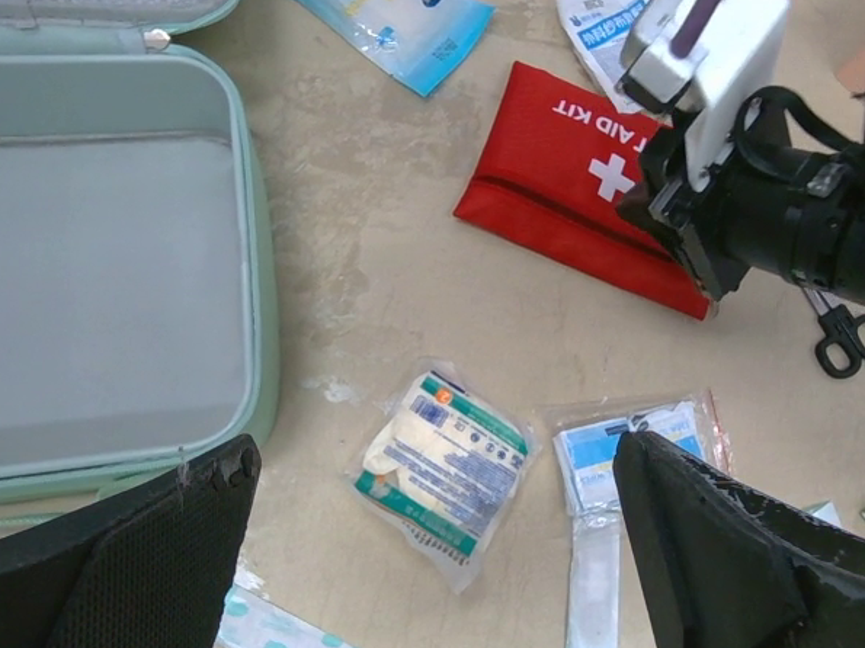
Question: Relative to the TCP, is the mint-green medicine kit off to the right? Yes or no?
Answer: no

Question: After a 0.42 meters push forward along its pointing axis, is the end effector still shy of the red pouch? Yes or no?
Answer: no

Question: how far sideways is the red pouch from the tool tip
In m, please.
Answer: right by 0.058

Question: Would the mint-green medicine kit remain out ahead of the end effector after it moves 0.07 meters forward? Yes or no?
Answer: yes

